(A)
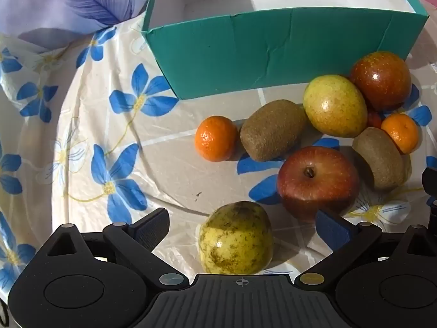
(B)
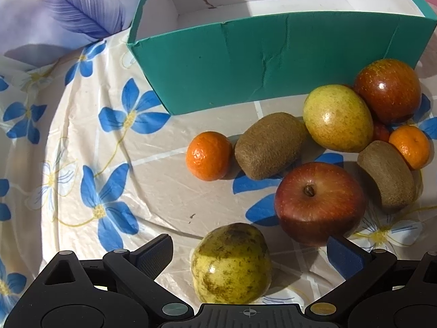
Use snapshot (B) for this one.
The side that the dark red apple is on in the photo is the right.
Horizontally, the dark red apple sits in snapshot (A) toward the right.
